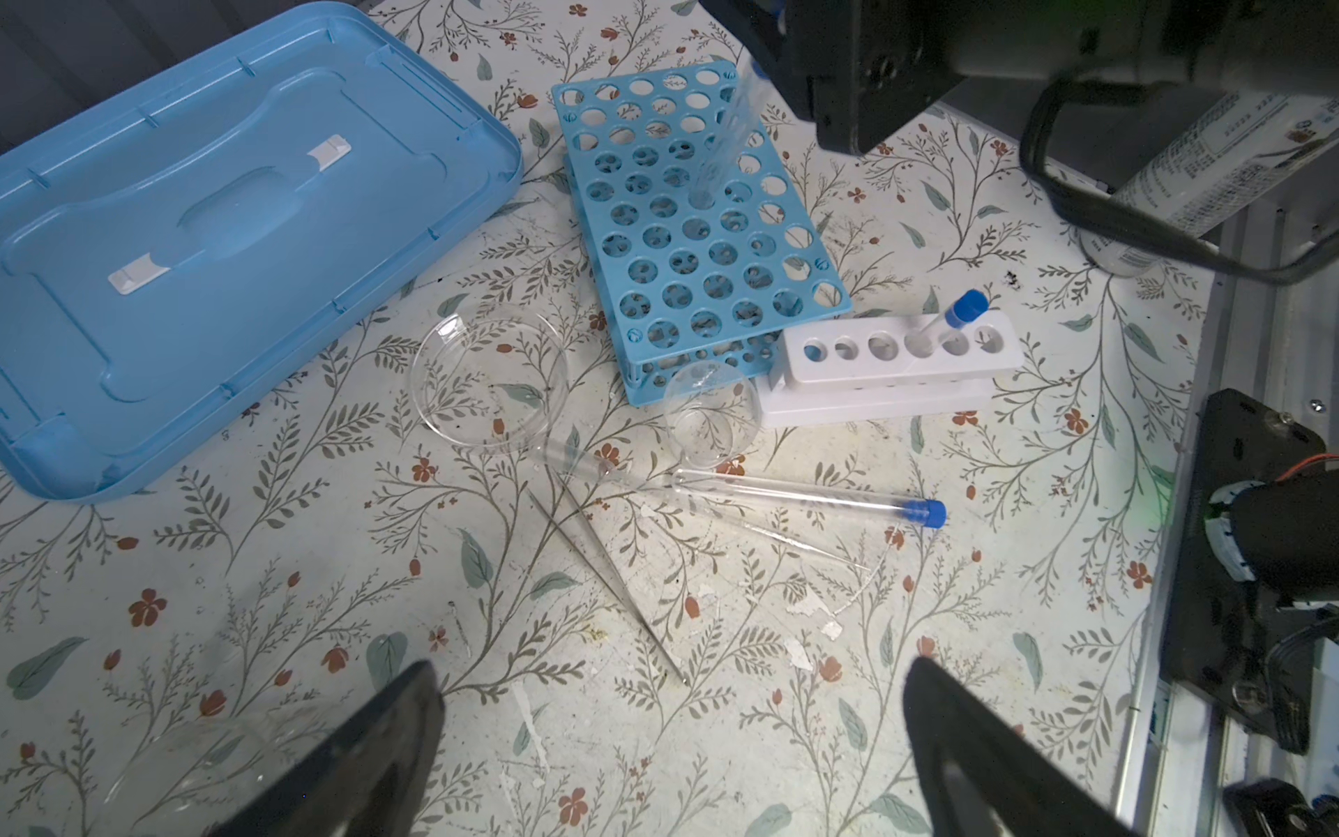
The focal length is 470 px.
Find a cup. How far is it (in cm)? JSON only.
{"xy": [712, 413], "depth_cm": 30.0}
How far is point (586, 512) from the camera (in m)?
0.273
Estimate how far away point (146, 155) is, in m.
0.329
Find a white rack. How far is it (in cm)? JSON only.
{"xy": [891, 358], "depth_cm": 27.0}
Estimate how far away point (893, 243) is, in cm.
35.8
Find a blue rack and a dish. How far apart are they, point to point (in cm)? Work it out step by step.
Blue rack: at (696, 217), depth: about 27.6 cm
Dish: at (489, 388), depth: about 29.5 cm
Difference in the image plane: about 15.9 cm
Depth difference = 29.5 - 27.6 = 1.9 cm
Straight-line distance = sqrt(difference in the image plane^2 + depth difference^2) = sqrt(15.9^2 + 1.9^2) = 16.0 cm
